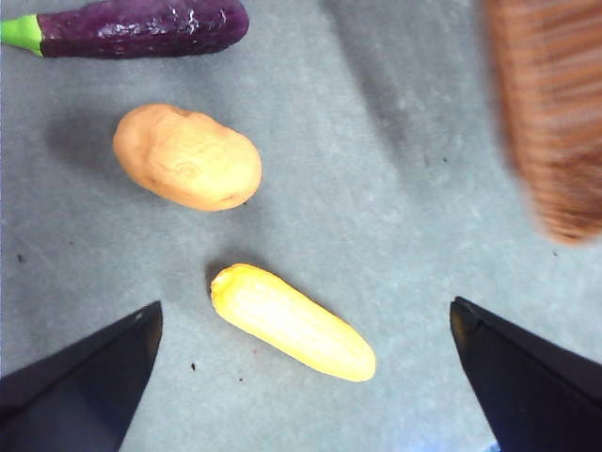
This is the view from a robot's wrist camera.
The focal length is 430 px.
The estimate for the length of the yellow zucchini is 132 mm.
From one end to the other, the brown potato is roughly 92 mm.
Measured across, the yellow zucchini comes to 39 mm.
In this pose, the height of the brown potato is 57 mm.
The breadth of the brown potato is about 59 mm.
